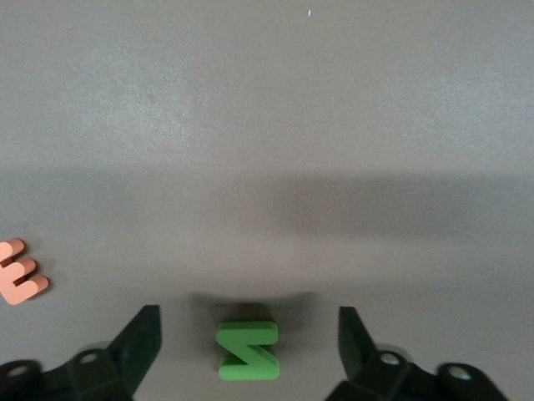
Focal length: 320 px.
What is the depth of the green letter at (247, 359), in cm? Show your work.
True size ≈ 3.1 cm
Endpoints: (246, 321), (248, 380)
Size in pixels = √((248 − 246)² + (380 − 321)²) = 59 px
Depth = focal length × true size ÷ size in pixels = 320 × 3.1 ÷ 59 = 16.8 cm
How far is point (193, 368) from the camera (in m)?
0.178
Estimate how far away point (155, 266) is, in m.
0.169
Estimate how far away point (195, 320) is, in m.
0.173
